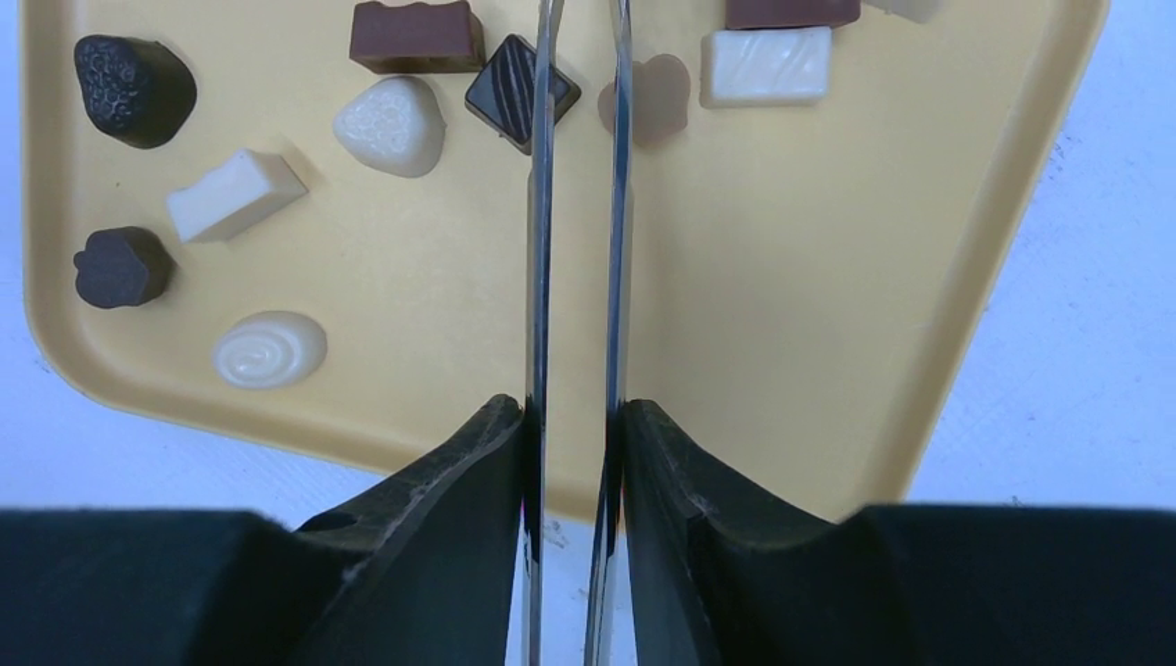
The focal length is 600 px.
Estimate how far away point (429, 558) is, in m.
0.063
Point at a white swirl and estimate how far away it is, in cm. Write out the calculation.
Position in the image: (266, 354)
Edges: (214, 351), (325, 351)
Size in the image = 325 − 214 = 111 px
Actual size ≈ 3.6 cm
Distance from the camera = focal length × actual size ÷ size in the image = 600 × 3.6 ÷ 111 = 19.5 cm
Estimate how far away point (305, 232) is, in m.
0.203
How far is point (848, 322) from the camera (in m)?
0.201
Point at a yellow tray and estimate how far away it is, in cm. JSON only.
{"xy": [831, 211], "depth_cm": 19.2}
